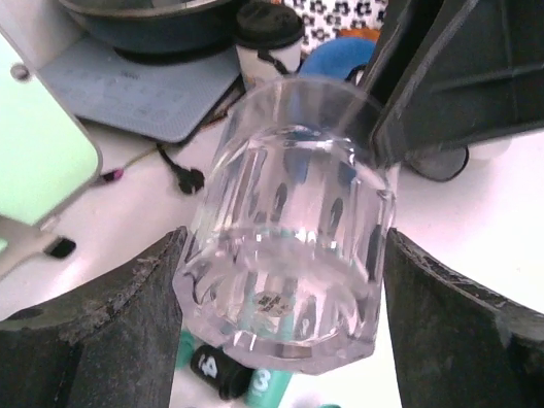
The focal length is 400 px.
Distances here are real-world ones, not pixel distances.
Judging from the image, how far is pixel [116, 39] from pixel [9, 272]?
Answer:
28.8 cm
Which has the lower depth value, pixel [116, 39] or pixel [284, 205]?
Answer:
pixel [284, 205]
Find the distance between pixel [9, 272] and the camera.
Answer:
40.3 cm
